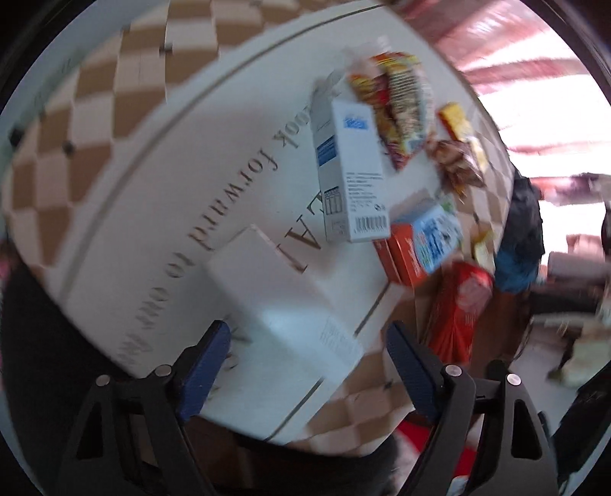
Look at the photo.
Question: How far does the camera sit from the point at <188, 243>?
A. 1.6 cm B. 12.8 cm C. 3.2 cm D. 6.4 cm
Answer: B

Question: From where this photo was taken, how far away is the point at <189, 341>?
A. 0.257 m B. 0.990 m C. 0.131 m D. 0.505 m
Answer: C

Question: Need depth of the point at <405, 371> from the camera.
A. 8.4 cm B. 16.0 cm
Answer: A

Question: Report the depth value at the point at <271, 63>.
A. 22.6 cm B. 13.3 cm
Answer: B

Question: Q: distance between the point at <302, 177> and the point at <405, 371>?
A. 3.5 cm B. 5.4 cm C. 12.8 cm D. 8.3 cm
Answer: C

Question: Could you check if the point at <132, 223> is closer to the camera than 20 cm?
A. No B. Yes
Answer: B

